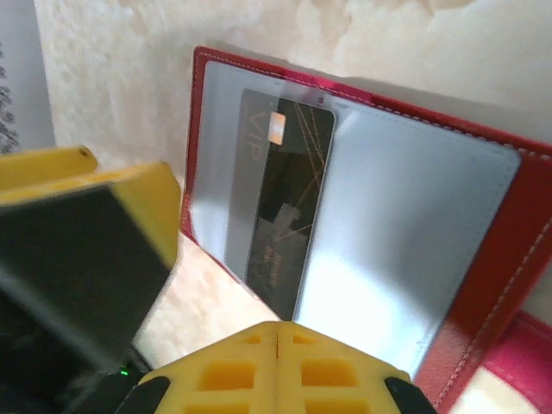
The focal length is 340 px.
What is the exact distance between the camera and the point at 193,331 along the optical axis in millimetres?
240

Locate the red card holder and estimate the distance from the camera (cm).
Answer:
[496, 285], 8.8 cm

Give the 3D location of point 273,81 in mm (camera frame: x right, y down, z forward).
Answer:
(-1, -50, 131)

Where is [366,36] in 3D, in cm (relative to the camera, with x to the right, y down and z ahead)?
(2.9, -5.5, 10.6)

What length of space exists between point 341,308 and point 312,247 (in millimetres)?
25

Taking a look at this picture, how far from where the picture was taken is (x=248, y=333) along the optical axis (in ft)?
0.270

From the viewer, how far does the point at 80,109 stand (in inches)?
13.75

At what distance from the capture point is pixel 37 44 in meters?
0.464

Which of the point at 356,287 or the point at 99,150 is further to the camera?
the point at 99,150

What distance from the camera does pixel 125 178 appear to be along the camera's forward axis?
0.101 metres

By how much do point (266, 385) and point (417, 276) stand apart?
0.063 meters

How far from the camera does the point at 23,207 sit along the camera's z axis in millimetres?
80

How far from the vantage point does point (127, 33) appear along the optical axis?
23.5 cm

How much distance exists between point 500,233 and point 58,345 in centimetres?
12.4

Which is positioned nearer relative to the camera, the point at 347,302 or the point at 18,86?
the point at 347,302

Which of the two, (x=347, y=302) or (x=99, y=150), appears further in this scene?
(x=99, y=150)

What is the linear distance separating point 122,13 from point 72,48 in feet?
0.450

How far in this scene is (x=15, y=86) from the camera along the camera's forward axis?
1.531ft
